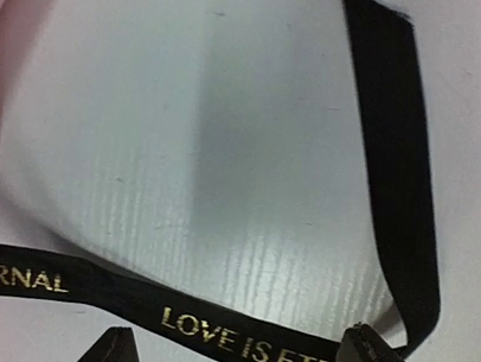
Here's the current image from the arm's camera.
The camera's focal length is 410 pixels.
Find a ribbon. Give the pixel, then the depth in centimeters.

(245,331), 16.2 centimeters

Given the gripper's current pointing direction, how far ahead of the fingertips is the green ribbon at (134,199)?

I don't see any green ribbon in this image.

